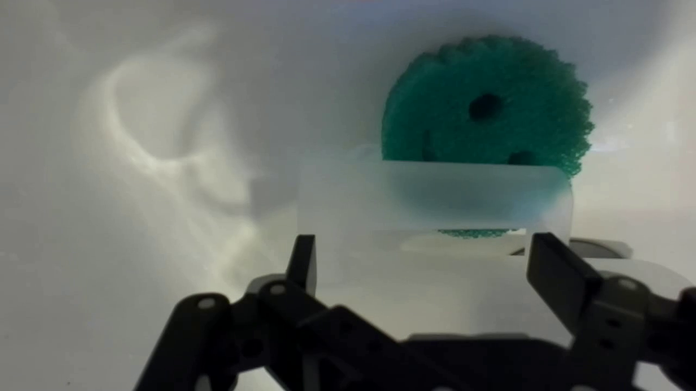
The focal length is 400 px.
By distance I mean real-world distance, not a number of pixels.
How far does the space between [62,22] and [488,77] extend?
0.213 metres

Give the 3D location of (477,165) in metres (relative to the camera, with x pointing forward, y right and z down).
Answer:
(0.188, 0.060, -0.015)

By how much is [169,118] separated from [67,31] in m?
0.063

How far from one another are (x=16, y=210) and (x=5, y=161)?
3.4 centimetres

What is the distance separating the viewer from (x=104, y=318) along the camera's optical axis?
0.939 ft

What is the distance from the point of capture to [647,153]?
0.219m

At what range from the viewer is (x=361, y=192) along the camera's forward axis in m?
0.178

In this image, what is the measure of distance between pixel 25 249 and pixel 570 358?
1.047 feet

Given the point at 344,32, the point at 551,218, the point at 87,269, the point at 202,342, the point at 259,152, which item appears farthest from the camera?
the point at 87,269

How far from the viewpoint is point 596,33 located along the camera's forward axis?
7.65 inches

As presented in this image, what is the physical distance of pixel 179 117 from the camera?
22.2 centimetres

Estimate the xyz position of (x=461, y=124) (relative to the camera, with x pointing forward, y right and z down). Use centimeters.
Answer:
(18.3, 5.1, -3.4)

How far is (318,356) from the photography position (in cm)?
9.2

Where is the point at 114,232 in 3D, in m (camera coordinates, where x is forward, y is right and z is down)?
(0.255, -0.151, 0.022)

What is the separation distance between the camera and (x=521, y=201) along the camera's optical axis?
0.177 meters

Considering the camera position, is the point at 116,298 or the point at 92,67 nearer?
the point at 92,67

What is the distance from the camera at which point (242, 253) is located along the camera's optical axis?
0.259 metres

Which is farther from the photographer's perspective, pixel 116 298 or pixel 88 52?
pixel 116 298

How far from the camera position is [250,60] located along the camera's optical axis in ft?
0.679

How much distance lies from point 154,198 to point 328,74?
131 millimetres

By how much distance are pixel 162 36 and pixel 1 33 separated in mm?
86

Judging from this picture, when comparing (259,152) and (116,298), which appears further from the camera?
(116,298)

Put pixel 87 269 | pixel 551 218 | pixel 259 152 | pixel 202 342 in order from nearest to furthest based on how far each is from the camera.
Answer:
1. pixel 202 342
2. pixel 551 218
3. pixel 259 152
4. pixel 87 269
